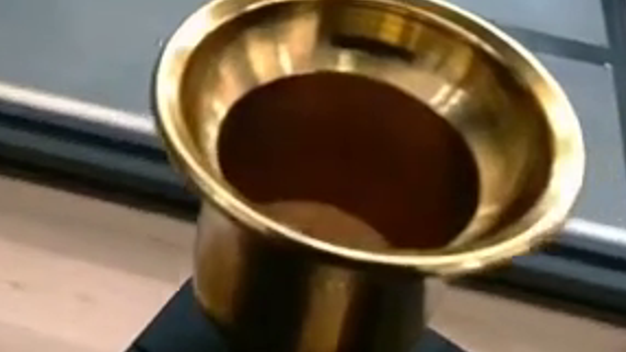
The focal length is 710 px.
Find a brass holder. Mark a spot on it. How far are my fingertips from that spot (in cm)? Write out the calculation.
Where the fingertips would meet: pixel (278, 280), depth ~ 10.9 cm
Brass holder: pixel (368, 127), depth ~ 6.9 cm
Forward = object depth - fingertip depth = 6.9 - 10.9 = -4.0 cm
Right of the fingertips ~ 0.5 cm
Down from the fingertips ~ -2.2 cm
Distance = sqrt(forward**2 + right**2 + down**2) = sqrt((-4.0)**2 + 0.5**2 + (-2.2)**2) = 4.6 cm
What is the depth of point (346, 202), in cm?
7.2
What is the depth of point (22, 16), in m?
1.600
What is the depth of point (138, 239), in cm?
24.0
